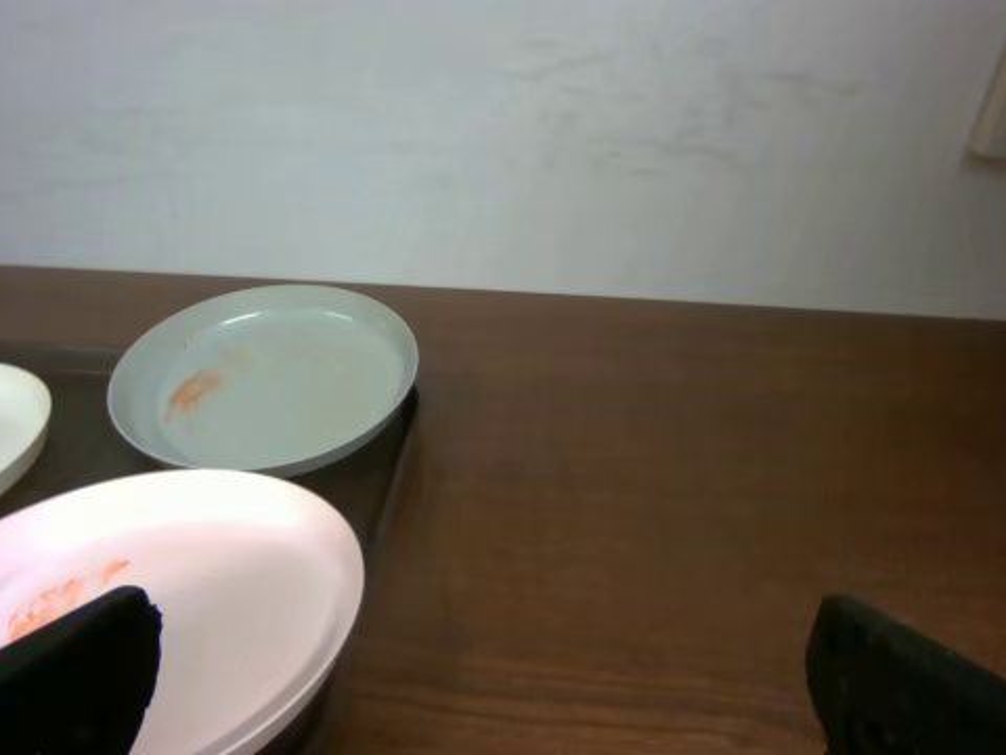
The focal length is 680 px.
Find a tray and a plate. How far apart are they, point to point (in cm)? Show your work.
Tray: pixel (89, 458), depth ≈ 39.5 cm
Plate: pixel (260, 384), depth ≈ 45.4 cm
Gap in the image plane ≈ 9.2 cm
Depth gap = 45.4 − 39.5 = 5.9 cm
Distance = √(gap in the image plane² + depth gap²) = √(9.2² + 5.9²) = 10.9 cm
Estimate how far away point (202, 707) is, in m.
0.259
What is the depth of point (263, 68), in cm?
54.9
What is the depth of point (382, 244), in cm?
61.6
